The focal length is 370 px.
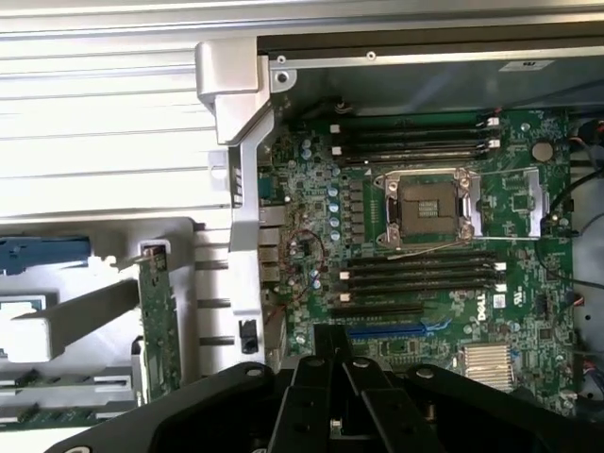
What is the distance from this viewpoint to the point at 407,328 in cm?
35.8

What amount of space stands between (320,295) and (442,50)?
23.6cm

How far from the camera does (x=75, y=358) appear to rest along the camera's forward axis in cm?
37.4

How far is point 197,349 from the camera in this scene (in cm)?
38.2

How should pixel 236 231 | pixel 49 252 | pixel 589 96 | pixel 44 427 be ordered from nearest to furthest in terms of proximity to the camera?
pixel 236 231
pixel 49 252
pixel 589 96
pixel 44 427

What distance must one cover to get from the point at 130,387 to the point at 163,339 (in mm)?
73

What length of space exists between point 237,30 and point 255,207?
242 mm

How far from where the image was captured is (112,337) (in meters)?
0.373

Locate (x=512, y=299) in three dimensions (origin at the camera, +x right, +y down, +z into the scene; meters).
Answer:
(0.209, 0.068, 0.364)

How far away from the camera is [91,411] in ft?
1.211

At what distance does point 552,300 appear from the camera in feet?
1.196

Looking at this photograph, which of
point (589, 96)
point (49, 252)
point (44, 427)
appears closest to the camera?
point (49, 252)

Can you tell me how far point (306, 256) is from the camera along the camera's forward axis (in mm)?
360

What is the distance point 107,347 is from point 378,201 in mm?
309

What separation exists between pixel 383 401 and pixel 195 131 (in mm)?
347

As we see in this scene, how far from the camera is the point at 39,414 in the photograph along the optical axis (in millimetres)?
369

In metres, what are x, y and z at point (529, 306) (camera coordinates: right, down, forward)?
(0.226, 0.075, 0.365)

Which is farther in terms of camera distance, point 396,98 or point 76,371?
point 76,371

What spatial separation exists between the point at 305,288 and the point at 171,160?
0.187 meters

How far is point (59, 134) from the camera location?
0.378m

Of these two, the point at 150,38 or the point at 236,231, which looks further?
the point at 150,38

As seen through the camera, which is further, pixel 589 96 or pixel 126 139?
pixel 126 139

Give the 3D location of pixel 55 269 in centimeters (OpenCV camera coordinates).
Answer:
(-24.8, 3.9, 37.1)
